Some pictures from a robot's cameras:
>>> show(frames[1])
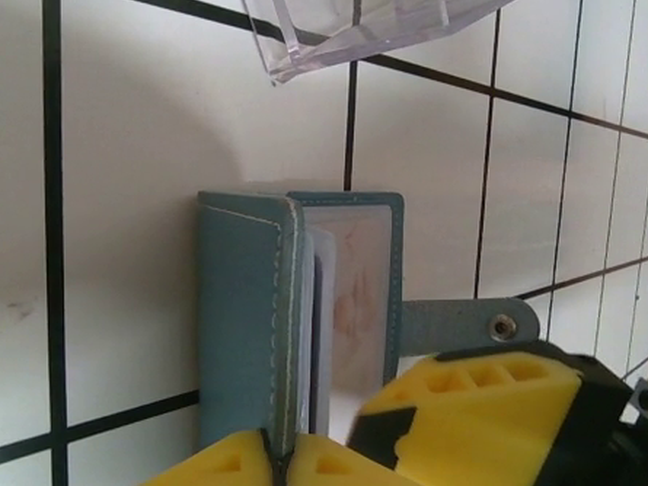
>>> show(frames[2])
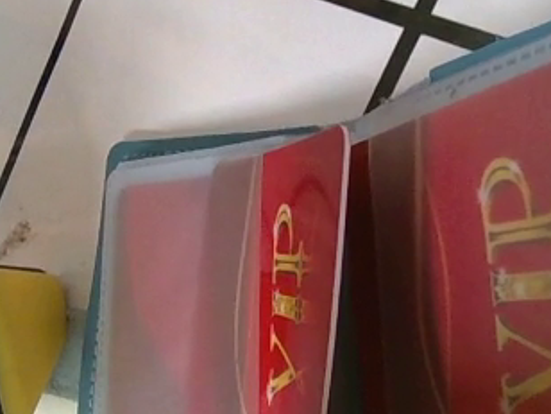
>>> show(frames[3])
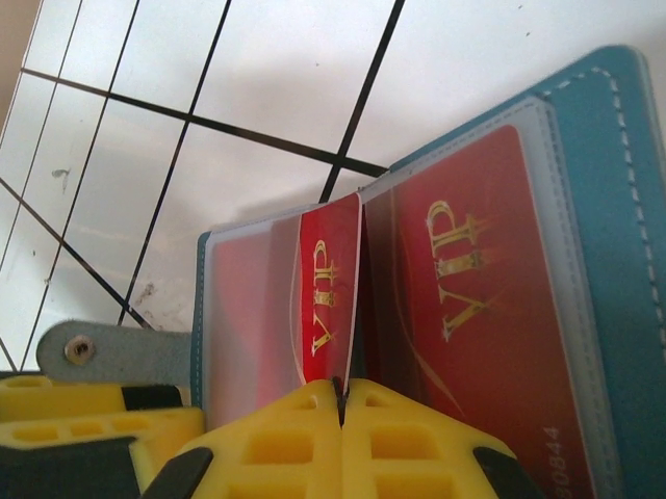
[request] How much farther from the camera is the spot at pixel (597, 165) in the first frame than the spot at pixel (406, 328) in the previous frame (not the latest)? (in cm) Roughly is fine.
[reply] 27 cm.
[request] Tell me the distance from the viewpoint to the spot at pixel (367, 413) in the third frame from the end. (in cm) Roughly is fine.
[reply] 15 cm.
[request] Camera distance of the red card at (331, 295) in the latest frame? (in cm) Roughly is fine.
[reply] 10 cm.
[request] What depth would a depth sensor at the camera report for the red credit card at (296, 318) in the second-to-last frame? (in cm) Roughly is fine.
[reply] 11 cm.
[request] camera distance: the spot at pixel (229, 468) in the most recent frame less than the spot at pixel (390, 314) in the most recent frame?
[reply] Yes.
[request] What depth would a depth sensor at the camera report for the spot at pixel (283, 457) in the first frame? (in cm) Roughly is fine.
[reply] 8 cm.
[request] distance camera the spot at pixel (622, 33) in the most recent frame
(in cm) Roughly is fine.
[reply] 10 cm.
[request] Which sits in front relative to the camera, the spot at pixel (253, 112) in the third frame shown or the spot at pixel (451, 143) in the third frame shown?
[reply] The spot at pixel (451, 143) in the third frame shown.
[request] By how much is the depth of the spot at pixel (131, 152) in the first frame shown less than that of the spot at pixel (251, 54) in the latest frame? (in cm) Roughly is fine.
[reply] 5 cm.
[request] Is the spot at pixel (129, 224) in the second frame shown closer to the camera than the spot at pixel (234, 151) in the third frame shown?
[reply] Yes.
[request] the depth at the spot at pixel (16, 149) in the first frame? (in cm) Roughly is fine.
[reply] 11 cm.
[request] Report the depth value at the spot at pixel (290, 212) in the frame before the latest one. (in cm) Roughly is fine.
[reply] 11 cm.
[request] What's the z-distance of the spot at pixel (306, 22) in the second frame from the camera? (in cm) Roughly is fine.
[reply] 15 cm.
